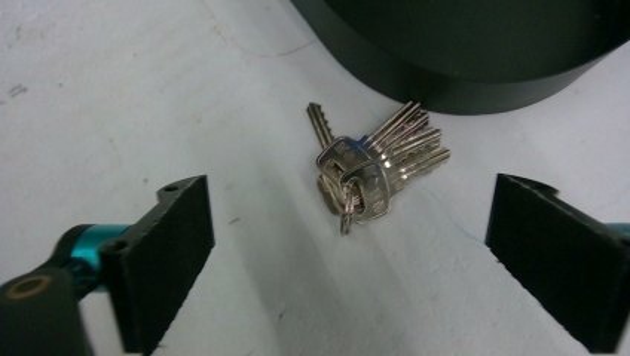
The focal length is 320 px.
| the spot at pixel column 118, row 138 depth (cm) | 15 |
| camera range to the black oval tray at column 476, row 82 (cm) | 12 |
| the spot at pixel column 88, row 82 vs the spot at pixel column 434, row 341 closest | spot at pixel column 434, row 341 |
